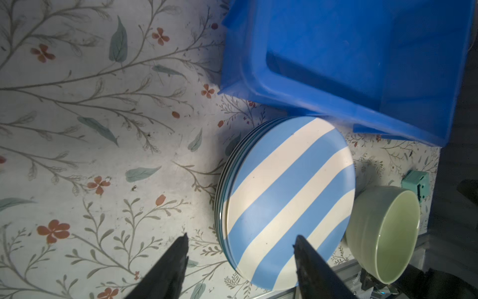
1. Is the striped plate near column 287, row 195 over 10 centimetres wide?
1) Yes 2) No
1) Yes
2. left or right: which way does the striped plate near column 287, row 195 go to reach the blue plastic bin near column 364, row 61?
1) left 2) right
2) right
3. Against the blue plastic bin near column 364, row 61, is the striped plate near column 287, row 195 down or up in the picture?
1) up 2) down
2) down
